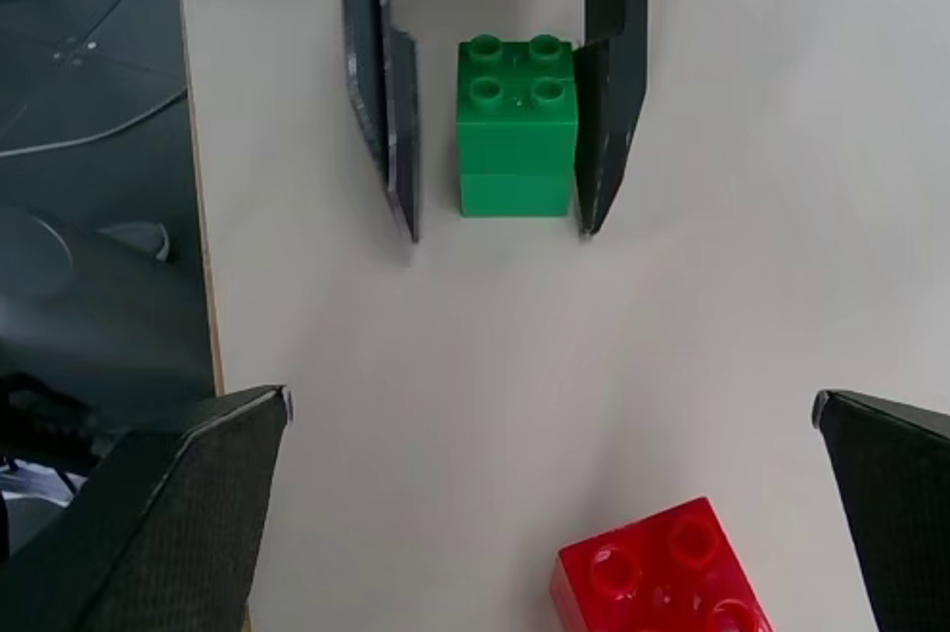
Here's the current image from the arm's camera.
<question>What does the green brick at <518, 125> measure across in metres? Reply in plain English.</question>
<answer>About 0.030 meters, judging by the image.</answer>
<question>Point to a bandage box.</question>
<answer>I don't see the bandage box anywhere in the frame.</answer>
